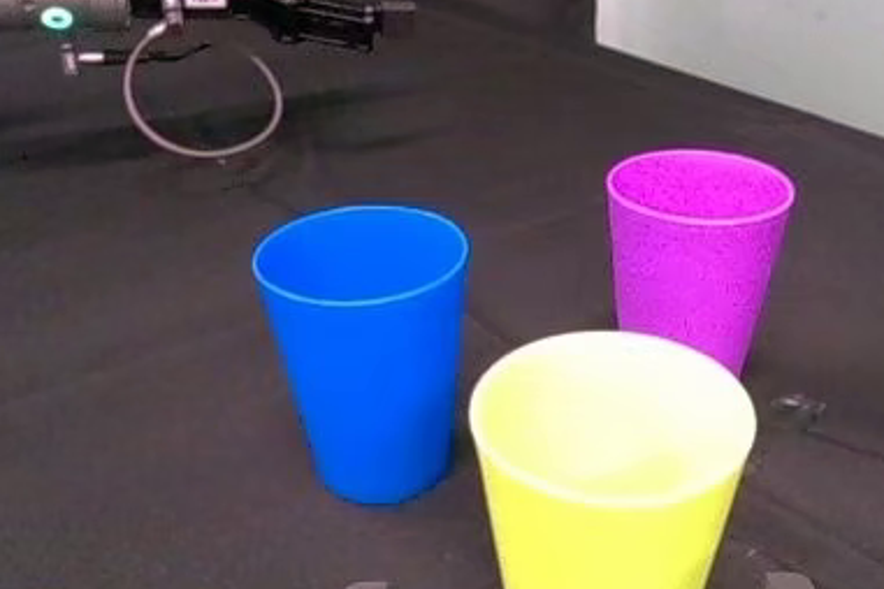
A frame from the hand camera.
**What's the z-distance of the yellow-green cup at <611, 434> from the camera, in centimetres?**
23.6 centimetres

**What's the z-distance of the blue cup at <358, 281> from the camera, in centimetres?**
30.7 centimetres

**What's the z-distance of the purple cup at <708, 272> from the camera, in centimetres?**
29.6 centimetres

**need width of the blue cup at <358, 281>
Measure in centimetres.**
5.3 centimetres

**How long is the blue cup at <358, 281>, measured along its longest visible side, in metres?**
0.094 metres

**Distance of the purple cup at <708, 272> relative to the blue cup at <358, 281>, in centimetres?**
11.6 centimetres

